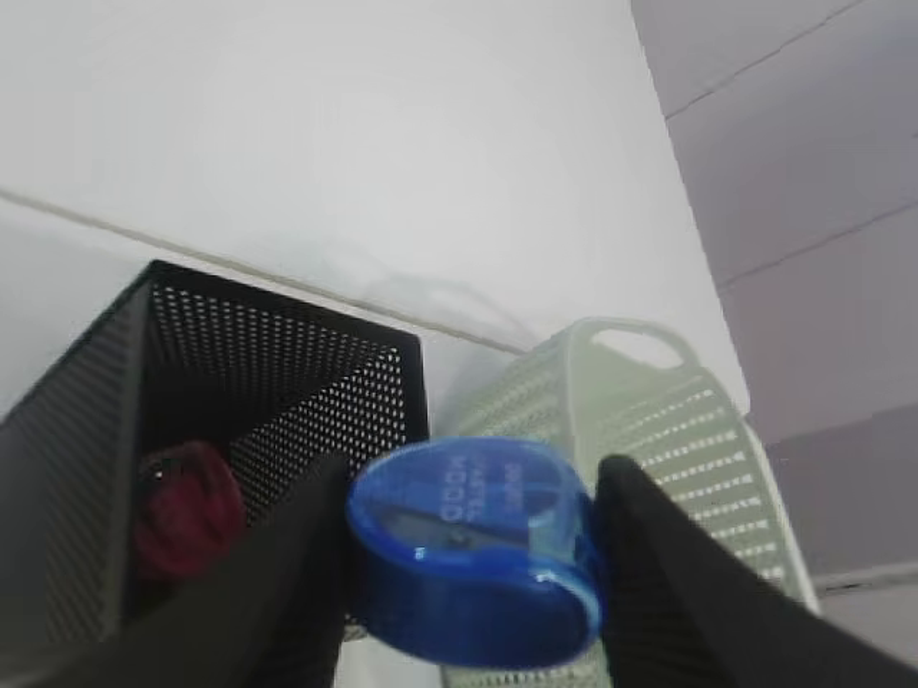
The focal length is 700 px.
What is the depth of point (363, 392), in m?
0.20
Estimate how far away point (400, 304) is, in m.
0.35
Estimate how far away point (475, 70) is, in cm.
51.1
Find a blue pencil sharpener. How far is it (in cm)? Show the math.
Pixel: (474, 548)
Edges: (356, 560), (594, 547)
Span in pixels = √((594 − 356)² + (560 − 547)²) = 238 px
True span ≈ 3.3 cm
Distance from the camera = focal length × true span / span in pixels = 700 × 3.3 / 238 = 9.7 cm
